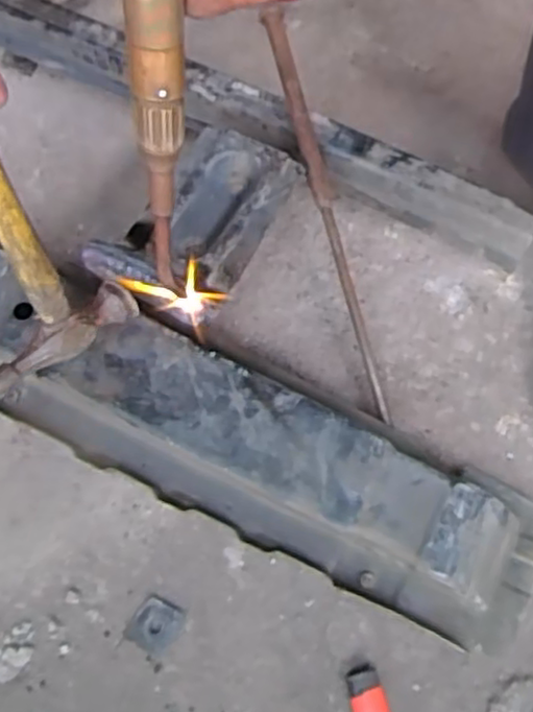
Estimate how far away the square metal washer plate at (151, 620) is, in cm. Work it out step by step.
Edges: (171, 601), (141, 647)
Real size ≈ 4.0 cm
Apparent size = √((171 - 141)² + (647 - 601)²) = 55 px
Focal length ≈ 690 px
Depth = focal length × real size / apparent size = 690 × 4.0 / 55 = 50.2 cm
